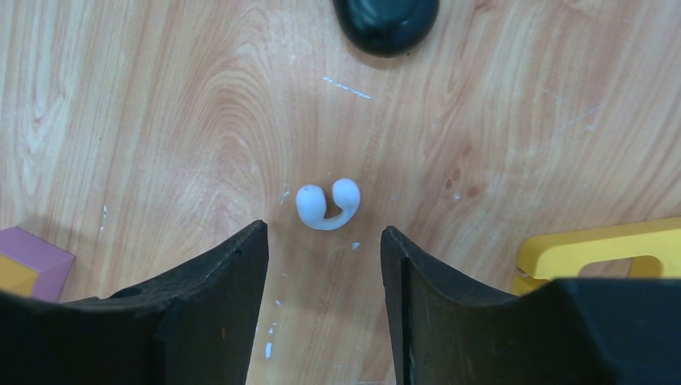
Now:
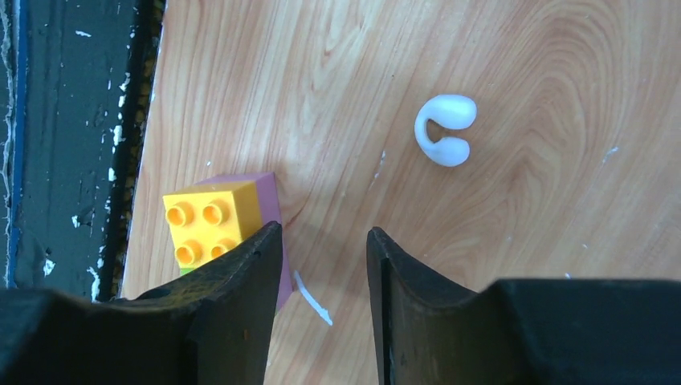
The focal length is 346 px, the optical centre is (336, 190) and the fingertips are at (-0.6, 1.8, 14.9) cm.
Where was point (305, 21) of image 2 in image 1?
[12, 91]
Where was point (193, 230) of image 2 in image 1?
out of view
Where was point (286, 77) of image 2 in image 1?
[3, 143]
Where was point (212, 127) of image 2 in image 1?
out of view
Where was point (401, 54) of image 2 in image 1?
[104, 120]
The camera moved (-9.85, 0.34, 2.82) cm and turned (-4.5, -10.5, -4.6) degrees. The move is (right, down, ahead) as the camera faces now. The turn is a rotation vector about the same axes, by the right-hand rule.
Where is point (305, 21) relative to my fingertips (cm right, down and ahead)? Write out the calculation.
Same point in image 1: (12, 91)
Lens distortion: small
Without the rotation = (12, 91) rotated by (4.5, 10.5, 4.6) degrees = (117, 56)
Parallax in x = 117 - 305 = -188 px
Pixels from centre = 117 - 336 = -219 px
Depth = (focal length · move right - pixels from centre · move ahead) / parallax = (346 · (-9.85) - (-219) · 2.82) / (-188) = (-3408.1 - (-617.58)) / (-188) = -2790.52 / (-188) = 14.8 cm
Right of the camera = (x - centre x) · depth / focal length = (305 - 336) · 14.8 / 346 = -1.3 cm
Down from the camera = (y - centre y) · depth / focal length = (21 - 190) · 14.8 / 346 = -7.2 cm
From the fingertips = (right, down, depth) - fingertips = (-1.3, -7.2, 14.8) - (-0.6, 1.8, 14.9) = (-0.7, -9.0, -0.1) cm
Would closing now pinch that exact spot? no
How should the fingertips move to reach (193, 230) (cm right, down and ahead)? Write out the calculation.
Same point in image 1: out of view, so can't triangulate
Depth by eye ≈ 13.6 cm
Right of the camera = (x - centre x) · depth / focal length = (193 - 336) · 13.6 / 346 = -5.6 cm
Down from the camera = (y - centre y) · depth / focal length = (230 - 190) · 13.6 / 346 = 1.6 cm
From the fingertips = (right, down, depth) - fingertips = (-5.6, 1.6, 13.6) - (-0.6, 1.8, 14.9) = (-5.0, -0.2, -1.3) cm
Would closing now pinch that exact spot? no
